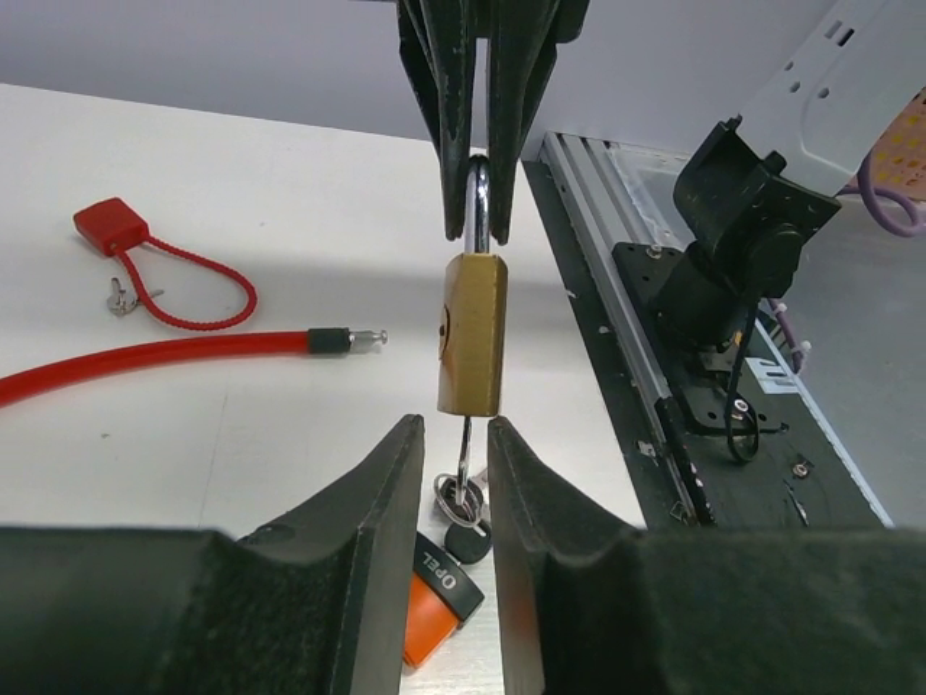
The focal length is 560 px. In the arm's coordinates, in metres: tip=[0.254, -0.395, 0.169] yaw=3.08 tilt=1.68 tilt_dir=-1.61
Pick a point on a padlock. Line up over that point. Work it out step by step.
Padlock: at (478, 274)
Going straight down, the gripper lands at: (451, 426)
Error right in the image: about -0.001 m
Error up in the image: about 0.015 m
Image right, in the arm's axes = (cos(yaw), sin(yaw)) = (cos(3.08), sin(3.08)) = (-0.998, 0.062)
Image up, in the arm's axes = (-sin(yaw), cos(yaw)) = (-0.062, -0.998)
Move = error right * image right + error up * image up = -0.001 * (-0.998, 0.062) + 0.015 * (-0.062, -0.998) = (0.000, -0.015) m
Target = tip + move = (0.254, -0.395) + (0.000, -0.015) = (0.254, -0.410) m
Distance to move = sqrt(0.000^2 + (-0.015)^2) = 0.015 m
Lined up before the move (within 0.02 m)? 0.015 < 0.02, so yes
